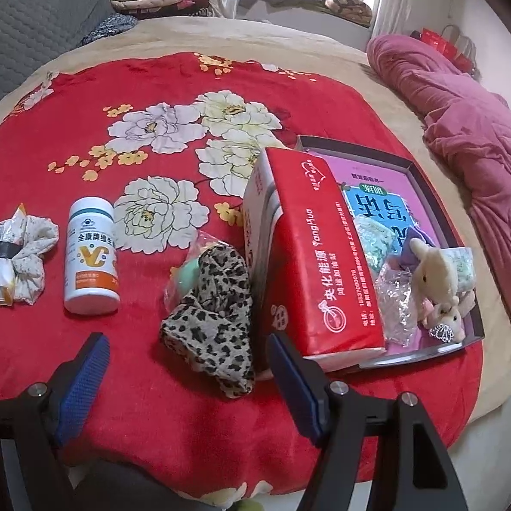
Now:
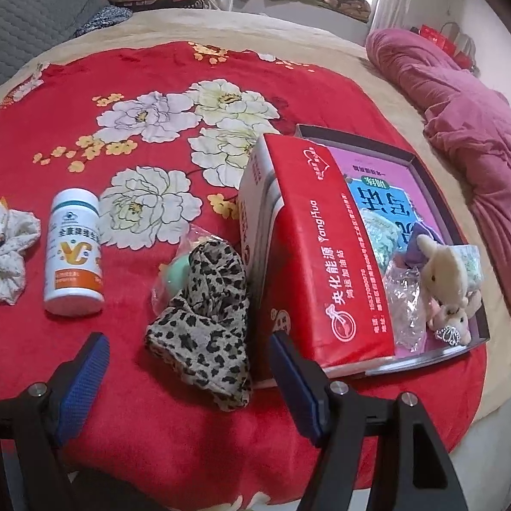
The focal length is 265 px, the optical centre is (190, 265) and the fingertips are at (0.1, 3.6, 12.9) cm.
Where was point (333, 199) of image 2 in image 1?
[328, 207]
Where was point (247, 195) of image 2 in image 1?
[250, 204]
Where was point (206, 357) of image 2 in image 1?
[214, 347]
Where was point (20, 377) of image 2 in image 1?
[38, 373]
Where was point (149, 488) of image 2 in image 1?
[159, 473]
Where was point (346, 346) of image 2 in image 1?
[336, 336]
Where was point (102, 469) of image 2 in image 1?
[116, 456]
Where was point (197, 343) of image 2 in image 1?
[206, 335]
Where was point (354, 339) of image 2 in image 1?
[344, 331]
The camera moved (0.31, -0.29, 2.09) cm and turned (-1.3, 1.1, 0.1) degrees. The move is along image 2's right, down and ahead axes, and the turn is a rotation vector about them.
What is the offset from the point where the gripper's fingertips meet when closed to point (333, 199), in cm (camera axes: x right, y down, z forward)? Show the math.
Match in image 1: (328, 207)
Lens distortion: too large to triangulate
Depth by eye ≈ 15.6 cm
Right of the camera ≈ 9.7 cm
Down from the camera ≈ -4.4 cm
Offset = (right, down, depth) − fingertips = (9.7, -4.4, 15.6) − (0.1, 3.6, 12.9) = (9.6, -8.0, 2.7) cm
Between the fingers? no
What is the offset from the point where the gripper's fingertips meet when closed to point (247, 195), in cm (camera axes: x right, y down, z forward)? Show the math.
Match in image 1: (250, 204)
Lens distortion: small
With the camera's turn undone = (250, 204) rotated by (1.3, -1.1, -0.1) degrees = (245, 198)
Parallax in y = 198 − 195 = 3 px, too small to triangulate
Depth by eye ≈ 20.9 cm
Right of the camera ≈ 4.7 cm
Down from the camera ≈ -5.8 cm
Offset = (right, down, depth) − fingertips = (4.7, -5.8, 20.9) − (0.1, 3.6, 12.9) = (4.6, -9.4, 8.0) cm
Between the fingers? no
